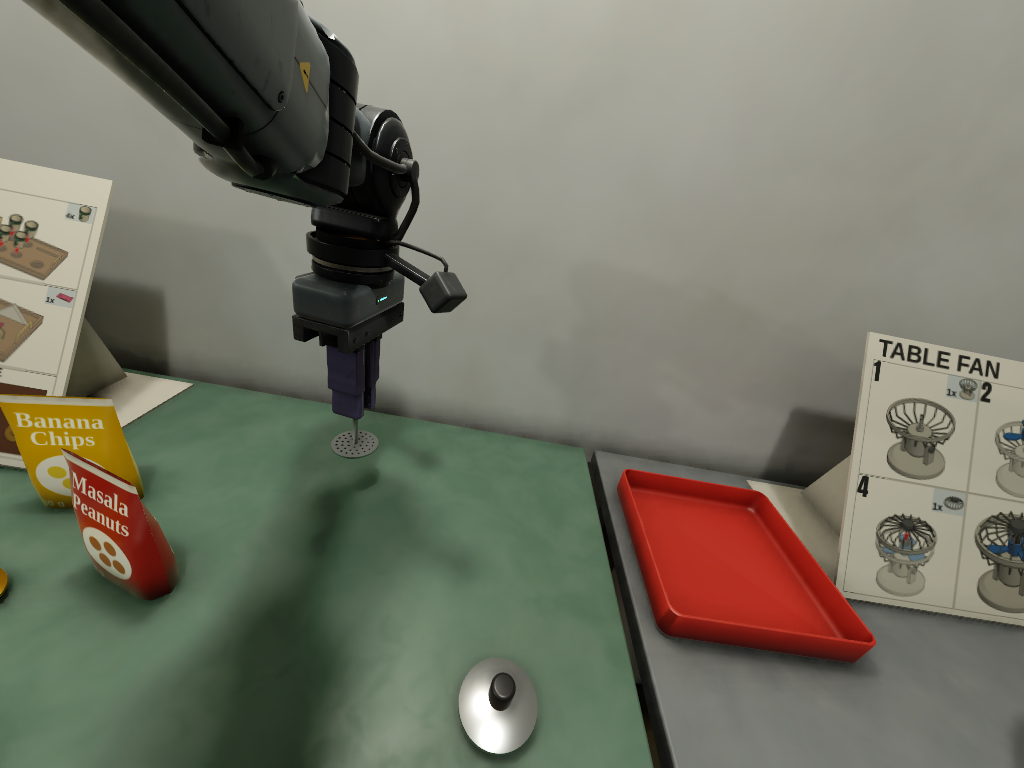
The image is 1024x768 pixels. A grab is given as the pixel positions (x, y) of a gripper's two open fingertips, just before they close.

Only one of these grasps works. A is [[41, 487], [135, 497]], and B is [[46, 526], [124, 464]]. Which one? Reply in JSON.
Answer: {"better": "B", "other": "finger_hits_object"}

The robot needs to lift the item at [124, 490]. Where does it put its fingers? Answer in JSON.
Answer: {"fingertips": [[73, 522], [137, 483]]}

